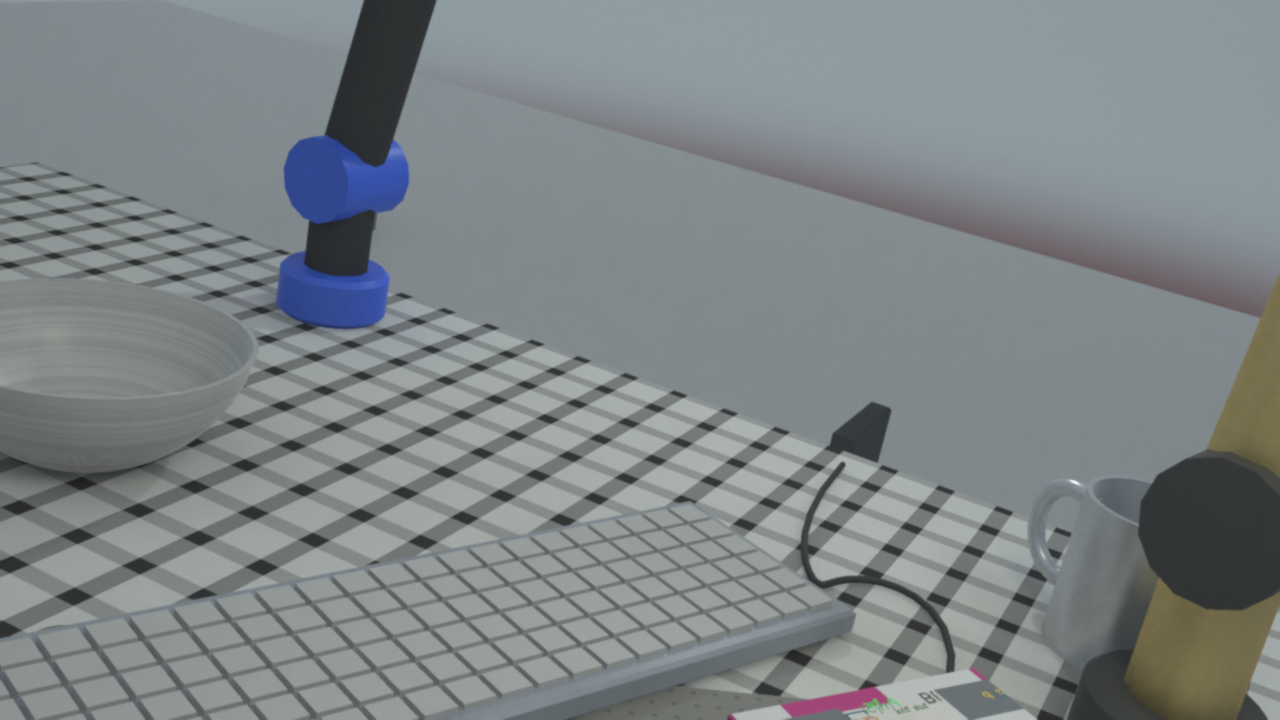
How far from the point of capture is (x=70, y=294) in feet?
2.77

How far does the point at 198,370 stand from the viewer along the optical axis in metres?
0.84

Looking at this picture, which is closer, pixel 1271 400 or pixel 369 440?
pixel 1271 400

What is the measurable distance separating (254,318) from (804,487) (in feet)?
1.31

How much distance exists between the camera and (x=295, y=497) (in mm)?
781

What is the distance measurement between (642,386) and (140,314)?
0.35m

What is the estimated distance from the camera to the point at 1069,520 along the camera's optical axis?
2827 mm

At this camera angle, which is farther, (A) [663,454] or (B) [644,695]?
(A) [663,454]

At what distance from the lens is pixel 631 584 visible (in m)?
0.72

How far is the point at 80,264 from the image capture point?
1.05 meters

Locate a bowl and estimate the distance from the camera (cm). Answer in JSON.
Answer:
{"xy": [112, 361], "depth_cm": 84.7}

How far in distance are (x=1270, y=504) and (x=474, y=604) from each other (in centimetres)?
34.9

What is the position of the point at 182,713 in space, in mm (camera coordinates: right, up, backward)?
(-174, -135, -558)

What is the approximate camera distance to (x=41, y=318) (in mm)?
834

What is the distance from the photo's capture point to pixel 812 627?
0.72m

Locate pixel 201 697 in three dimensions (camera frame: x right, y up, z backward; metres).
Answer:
(-0.171, -0.131, -0.570)

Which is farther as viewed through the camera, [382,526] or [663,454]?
[663,454]

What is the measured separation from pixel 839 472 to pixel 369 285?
1.153 ft
